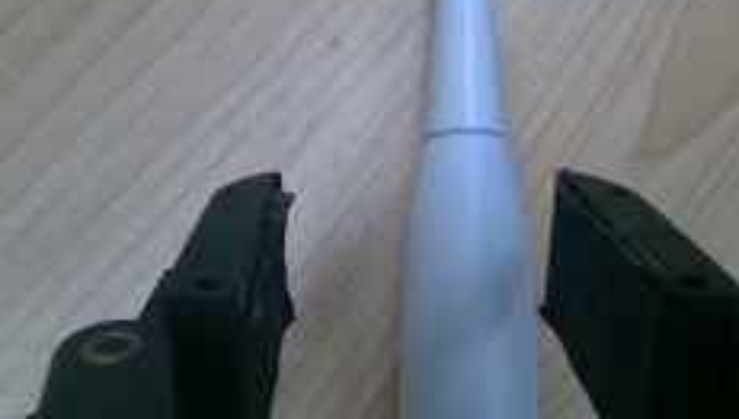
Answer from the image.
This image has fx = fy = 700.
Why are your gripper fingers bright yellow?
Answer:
My gripper fingers are black, not bright yellow.
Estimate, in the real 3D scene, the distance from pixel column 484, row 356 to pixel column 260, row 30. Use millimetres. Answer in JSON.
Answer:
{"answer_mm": 81}
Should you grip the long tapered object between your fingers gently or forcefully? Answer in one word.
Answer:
Gently
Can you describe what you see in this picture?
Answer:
A smooth, pale tapered object lies on a light wood-grain surface between two black gripper fingers.
